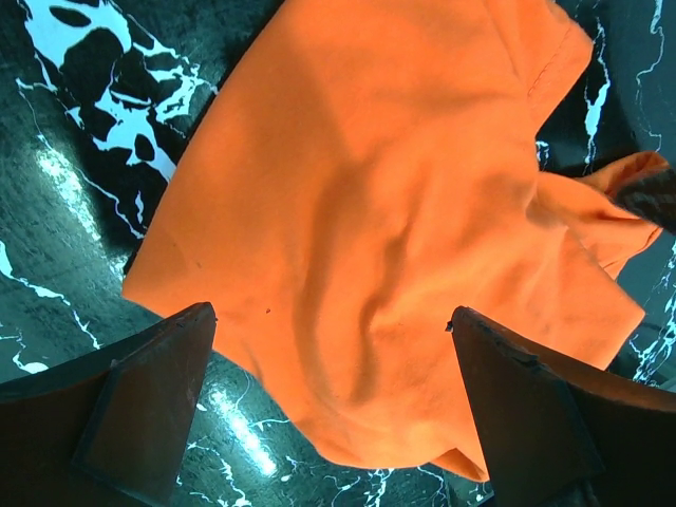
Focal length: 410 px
Question: i need the depth for the spot at (574, 219)
Report lengths in mm.
Answer: about 228 mm

Question: Can you estimate how far the spot at (61, 117) is from the spot at (574, 219) (mm)?
Answer: about 242 mm

Question: What's the depth to the spot at (93, 319) (mm)?
Answer: about 170 mm

